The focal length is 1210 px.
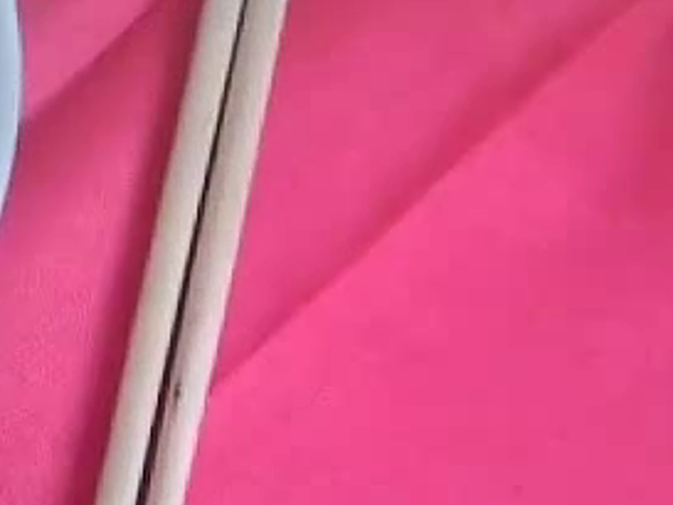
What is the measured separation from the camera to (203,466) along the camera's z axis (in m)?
0.206

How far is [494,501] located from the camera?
21.2 centimetres

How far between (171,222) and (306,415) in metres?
0.041

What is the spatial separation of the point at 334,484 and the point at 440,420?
0.022 m

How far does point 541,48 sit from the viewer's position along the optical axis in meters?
0.226

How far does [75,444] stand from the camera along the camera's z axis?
0.203 m

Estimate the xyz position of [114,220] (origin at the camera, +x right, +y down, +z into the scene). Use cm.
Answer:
(-3.9, -0.6, 21.0)

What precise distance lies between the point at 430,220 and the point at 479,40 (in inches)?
1.34

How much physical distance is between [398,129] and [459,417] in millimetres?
52

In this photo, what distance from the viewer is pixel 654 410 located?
218 mm

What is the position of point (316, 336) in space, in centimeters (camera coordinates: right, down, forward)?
(-0.3, 1.5, 21.2)

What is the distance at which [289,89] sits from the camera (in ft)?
0.716

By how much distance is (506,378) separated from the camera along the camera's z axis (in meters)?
0.215

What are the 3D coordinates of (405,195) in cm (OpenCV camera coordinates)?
(1.2, -1.0, 21.8)

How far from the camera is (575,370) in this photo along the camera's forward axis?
0.713 feet

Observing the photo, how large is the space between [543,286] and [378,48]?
5.2cm

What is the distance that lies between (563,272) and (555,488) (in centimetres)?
3.8

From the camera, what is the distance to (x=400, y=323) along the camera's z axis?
214mm
